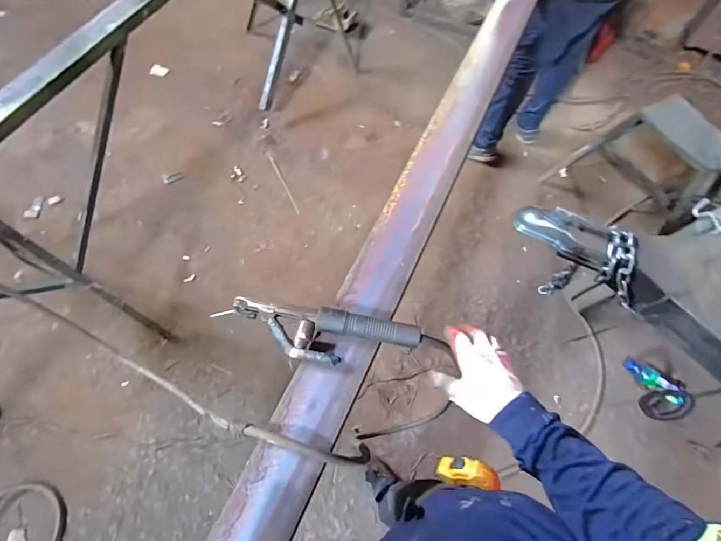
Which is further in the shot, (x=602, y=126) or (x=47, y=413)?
(x=602, y=126)

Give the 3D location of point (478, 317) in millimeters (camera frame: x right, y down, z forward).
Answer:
(443, 178, 1540)

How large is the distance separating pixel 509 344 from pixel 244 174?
51.38 inches

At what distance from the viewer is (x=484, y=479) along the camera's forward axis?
65.1 centimetres

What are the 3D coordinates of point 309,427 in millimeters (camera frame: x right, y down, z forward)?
(-77, 236, 617)

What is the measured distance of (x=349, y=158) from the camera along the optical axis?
1.890m

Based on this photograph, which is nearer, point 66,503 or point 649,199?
point 66,503

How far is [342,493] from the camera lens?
1.244m

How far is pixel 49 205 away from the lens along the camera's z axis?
1.683m

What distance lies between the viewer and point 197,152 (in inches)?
71.51

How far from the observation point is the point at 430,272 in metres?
1.610

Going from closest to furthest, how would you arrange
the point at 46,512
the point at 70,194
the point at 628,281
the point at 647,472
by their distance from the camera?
the point at 628,281 < the point at 46,512 < the point at 647,472 < the point at 70,194

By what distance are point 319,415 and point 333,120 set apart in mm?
1649

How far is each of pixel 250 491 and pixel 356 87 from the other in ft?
6.331

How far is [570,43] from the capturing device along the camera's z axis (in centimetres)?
148.1

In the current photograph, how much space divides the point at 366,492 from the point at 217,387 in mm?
593

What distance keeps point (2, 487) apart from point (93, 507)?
0.932 ft

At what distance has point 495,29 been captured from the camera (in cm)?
102.1

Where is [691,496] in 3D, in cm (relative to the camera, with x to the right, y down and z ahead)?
(106.7, 72.8, 132.0)

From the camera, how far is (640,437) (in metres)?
1.345

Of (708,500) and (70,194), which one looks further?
(70,194)

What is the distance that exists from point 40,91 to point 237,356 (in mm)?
934

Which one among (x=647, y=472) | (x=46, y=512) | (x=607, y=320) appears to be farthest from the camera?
(x=607, y=320)
